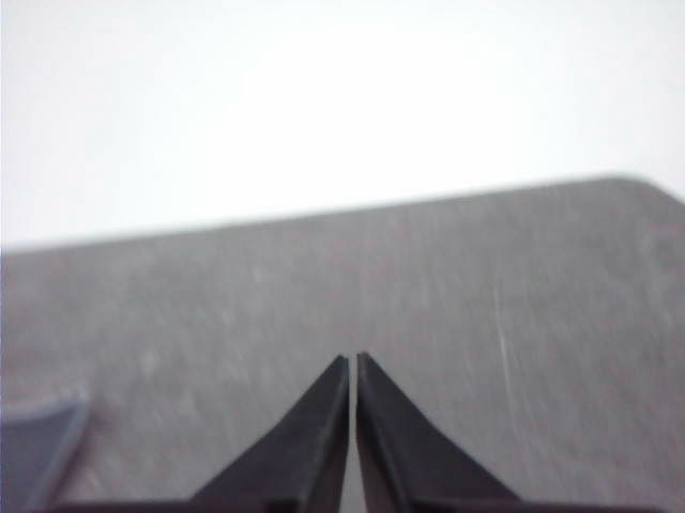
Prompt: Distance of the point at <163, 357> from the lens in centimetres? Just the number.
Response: 46.0

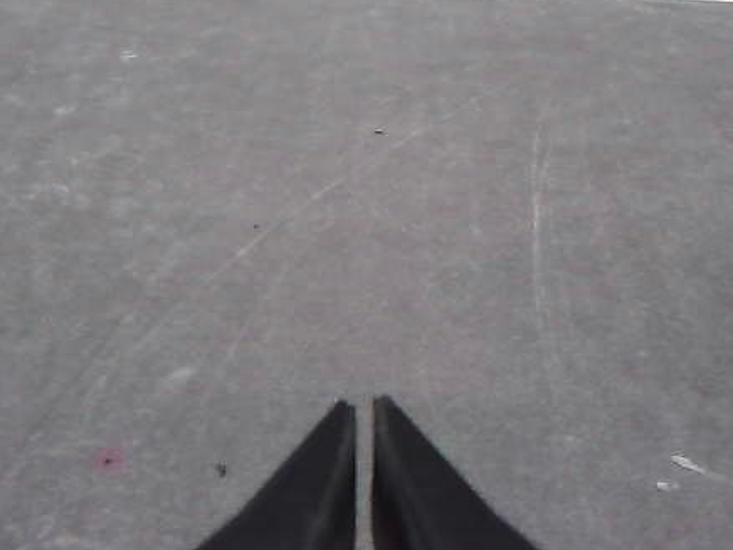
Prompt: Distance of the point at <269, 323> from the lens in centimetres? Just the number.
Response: 30.8

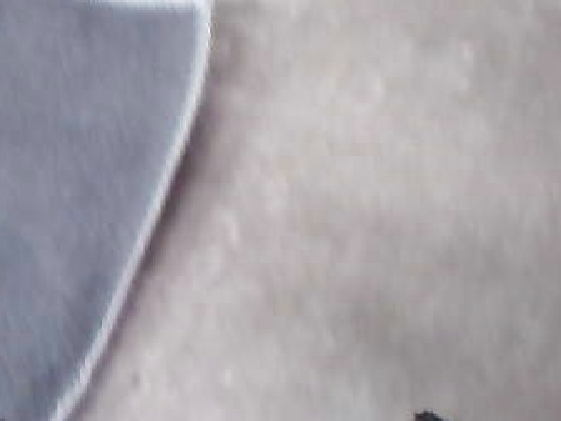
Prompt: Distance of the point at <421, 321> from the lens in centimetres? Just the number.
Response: 21.5

